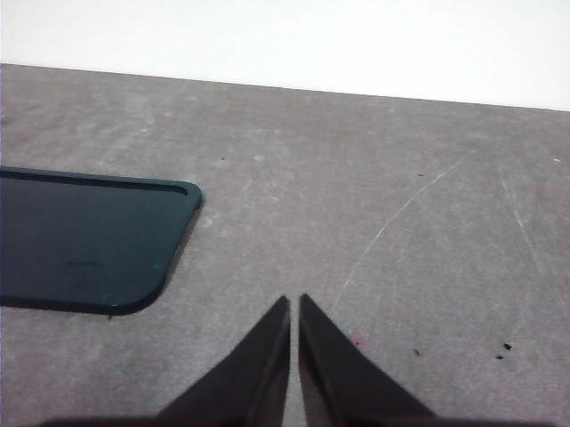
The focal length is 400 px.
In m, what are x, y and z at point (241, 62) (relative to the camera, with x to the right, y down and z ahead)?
(-0.083, -0.247, 0.664)

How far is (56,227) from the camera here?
12.78 inches

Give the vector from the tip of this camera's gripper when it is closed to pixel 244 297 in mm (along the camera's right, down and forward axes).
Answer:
(-34, 30, 157)

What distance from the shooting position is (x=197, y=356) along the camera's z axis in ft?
0.784

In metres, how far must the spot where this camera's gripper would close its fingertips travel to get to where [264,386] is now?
0.046

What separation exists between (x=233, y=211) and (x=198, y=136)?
17.3cm

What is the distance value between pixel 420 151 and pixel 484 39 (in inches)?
10.55

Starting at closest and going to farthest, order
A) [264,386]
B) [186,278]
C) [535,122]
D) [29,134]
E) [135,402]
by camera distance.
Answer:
[264,386], [135,402], [186,278], [29,134], [535,122]

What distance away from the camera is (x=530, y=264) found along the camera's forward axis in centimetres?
33.3

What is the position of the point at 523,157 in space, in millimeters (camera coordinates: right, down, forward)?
(294, -70, 515)

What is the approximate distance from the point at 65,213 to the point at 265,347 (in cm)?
31.4

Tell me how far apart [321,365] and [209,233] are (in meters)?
0.267

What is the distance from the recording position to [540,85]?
0.665m

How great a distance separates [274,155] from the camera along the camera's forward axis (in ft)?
1.544

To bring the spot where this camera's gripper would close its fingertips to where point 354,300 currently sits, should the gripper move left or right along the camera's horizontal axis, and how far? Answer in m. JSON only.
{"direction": "right", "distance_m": 0.044}

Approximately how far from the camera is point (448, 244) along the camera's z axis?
13.74 inches

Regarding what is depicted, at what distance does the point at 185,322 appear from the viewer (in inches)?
10.18

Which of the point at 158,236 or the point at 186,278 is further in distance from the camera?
the point at 158,236

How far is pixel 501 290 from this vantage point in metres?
0.304

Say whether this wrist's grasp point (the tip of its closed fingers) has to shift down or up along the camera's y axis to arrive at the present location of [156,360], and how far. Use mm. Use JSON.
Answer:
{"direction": "down", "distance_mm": 57}

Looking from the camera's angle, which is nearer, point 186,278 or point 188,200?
point 186,278

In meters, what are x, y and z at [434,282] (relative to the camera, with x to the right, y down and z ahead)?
(0.108, 0.054, 0.307)

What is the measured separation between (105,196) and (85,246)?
0.074m

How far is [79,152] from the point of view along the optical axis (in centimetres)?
43.9

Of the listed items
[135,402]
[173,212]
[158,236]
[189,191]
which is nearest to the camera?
[135,402]

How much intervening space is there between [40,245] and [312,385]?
28.7 cm

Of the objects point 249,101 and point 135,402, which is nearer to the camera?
point 135,402
